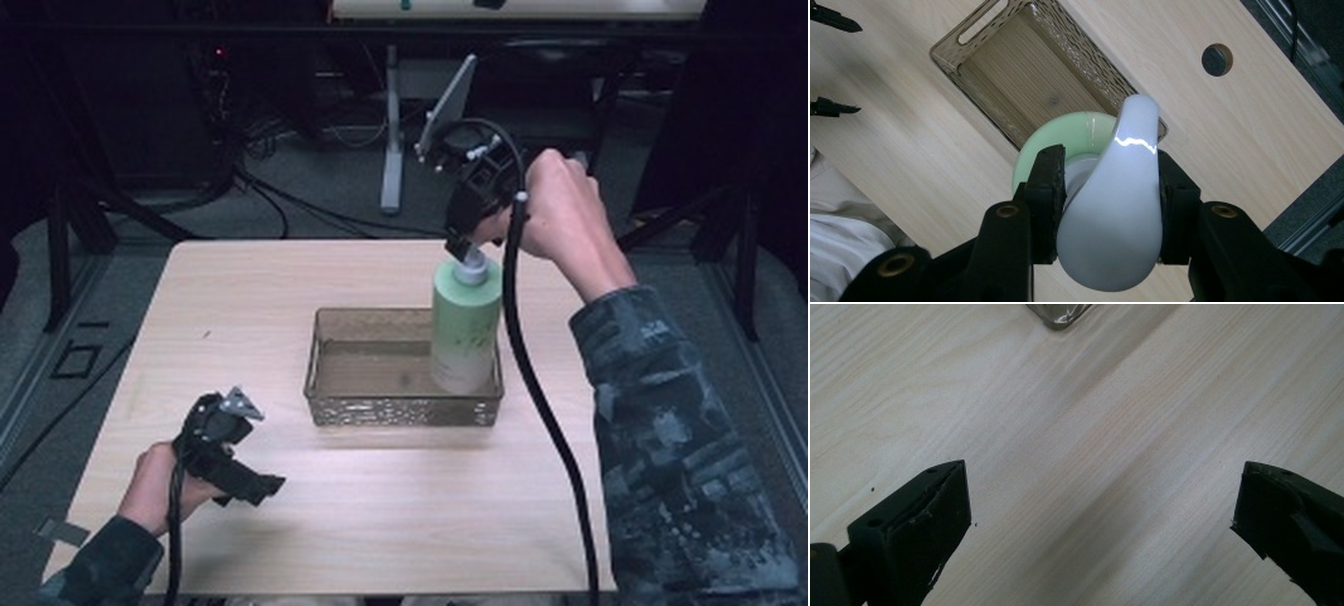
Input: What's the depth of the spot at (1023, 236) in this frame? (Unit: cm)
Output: That's 6.4cm.
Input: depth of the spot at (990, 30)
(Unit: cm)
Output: Roughly 37.5cm from the viewpoint.
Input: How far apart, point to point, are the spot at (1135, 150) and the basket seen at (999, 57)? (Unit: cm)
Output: Close to 35.6cm.
